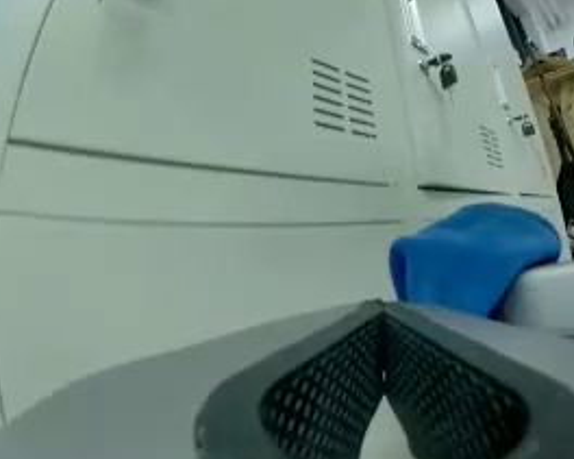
**What's the camera depth reading for the locker doors at (207, 79)? I need it in cm.**
19.5

**Estimate how far from the lens the cloth at (466, 255) is. I need it in cm.**
11.5

**closer to camera: pixel (348, 362) or pixel (396, 94)?**
pixel (348, 362)

**How much distance separates the camera from pixel (209, 299)? I need it in cm.**
18.4

**Work out how far pixel (129, 357) is from the camera's viewpoint. I need it in cm.**
15.9

**Pixel (379, 329) is how far from the camera? I need it in cm.**
10.8

